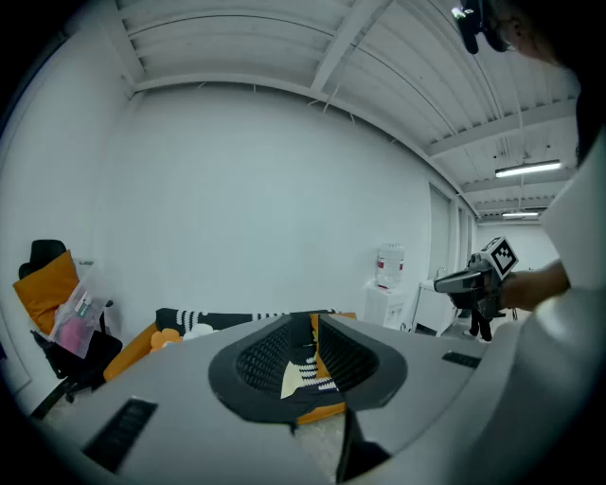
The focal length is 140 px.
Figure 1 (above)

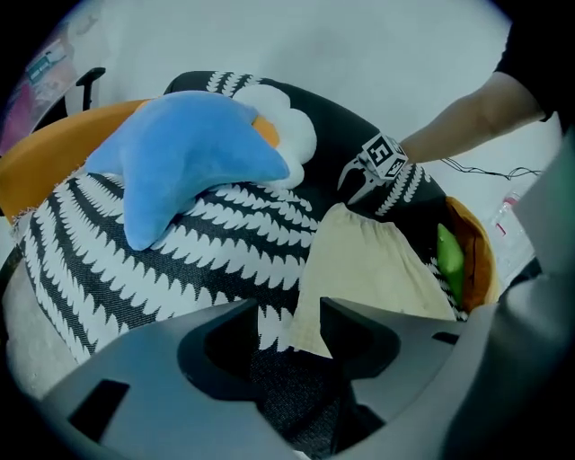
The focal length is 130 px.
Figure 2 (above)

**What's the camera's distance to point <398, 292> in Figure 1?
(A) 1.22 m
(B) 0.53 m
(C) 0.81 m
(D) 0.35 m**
(A)

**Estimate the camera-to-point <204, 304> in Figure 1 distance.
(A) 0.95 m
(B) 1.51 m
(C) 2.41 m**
(A)

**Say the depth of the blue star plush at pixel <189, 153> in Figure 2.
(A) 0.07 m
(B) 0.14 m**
(B)

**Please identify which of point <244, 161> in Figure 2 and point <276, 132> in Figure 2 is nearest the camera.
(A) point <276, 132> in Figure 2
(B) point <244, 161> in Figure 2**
(B)

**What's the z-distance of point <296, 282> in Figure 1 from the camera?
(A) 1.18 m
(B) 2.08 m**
(A)

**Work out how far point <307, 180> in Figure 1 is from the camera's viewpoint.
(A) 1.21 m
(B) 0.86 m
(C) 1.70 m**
(A)

